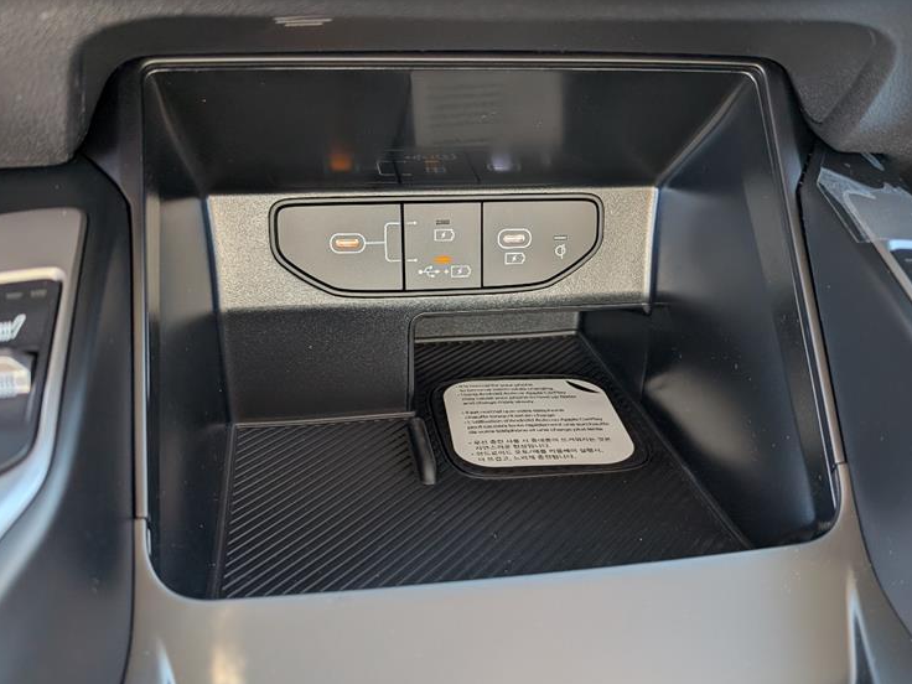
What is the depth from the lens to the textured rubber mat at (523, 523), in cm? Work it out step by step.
Opposite edges: (217, 590), (743, 542)
True size parallel to the image plane ≈ 21.7 cm
Size in the image = √((743 − 217)² + (590 − 542)²) = 528 px
Focal length ≈ 880 px
Depth = focal length × true size / size in the image = 880 × 21.7 / 528 = 36.2 cm
